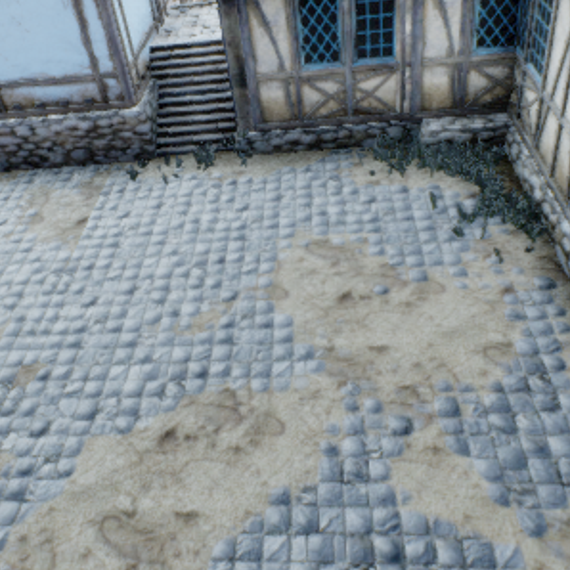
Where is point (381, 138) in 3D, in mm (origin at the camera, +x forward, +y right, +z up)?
(10514, 1634, 2599)

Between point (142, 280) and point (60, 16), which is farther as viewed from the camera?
point (60, 16)

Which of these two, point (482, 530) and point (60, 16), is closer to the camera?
point (482, 530)

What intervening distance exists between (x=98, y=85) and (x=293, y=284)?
526 cm

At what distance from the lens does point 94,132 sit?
10.7 meters

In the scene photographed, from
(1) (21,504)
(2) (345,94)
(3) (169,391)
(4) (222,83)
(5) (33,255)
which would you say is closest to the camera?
(1) (21,504)

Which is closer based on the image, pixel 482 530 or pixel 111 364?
pixel 482 530

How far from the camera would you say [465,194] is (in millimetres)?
9475

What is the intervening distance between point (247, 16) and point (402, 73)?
2717mm

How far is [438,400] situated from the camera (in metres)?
6.93

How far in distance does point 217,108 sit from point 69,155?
2.94 m

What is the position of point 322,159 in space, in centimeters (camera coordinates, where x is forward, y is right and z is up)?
(1055, 61, 225)

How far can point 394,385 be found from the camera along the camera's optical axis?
7114 millimetres

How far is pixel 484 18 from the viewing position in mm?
9240

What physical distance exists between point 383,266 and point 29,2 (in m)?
7.12

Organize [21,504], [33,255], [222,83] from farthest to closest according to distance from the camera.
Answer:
1. [222,83]
2. [33,255]
3. [21,504]

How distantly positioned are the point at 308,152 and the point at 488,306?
4.45 meters

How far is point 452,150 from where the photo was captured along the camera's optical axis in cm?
1029

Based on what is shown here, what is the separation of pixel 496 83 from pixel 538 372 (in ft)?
17.0

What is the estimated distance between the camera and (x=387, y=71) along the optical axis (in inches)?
389

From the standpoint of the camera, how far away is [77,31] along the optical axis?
963cm

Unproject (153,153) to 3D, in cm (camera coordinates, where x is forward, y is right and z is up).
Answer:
(1106, -248, 250)

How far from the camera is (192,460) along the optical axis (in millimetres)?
6646
